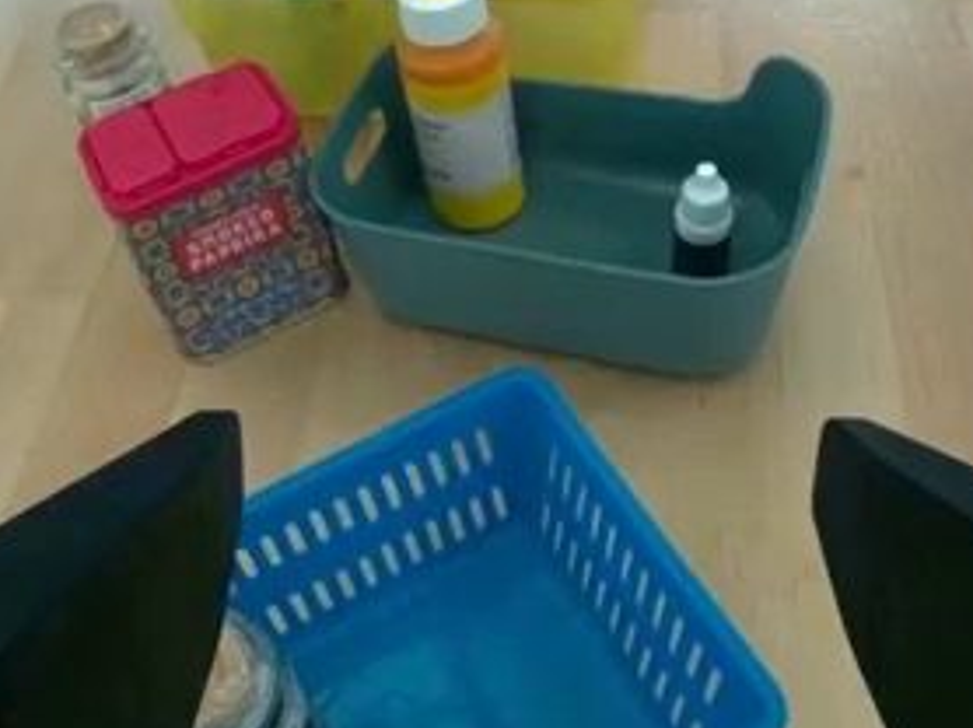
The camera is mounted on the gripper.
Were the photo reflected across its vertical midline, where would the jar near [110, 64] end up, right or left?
Right.

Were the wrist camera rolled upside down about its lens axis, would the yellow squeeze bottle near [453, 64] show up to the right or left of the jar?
Left.

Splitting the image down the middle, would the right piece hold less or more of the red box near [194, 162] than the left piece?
Less.

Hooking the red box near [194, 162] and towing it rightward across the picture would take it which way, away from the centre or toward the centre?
Toward the centre.

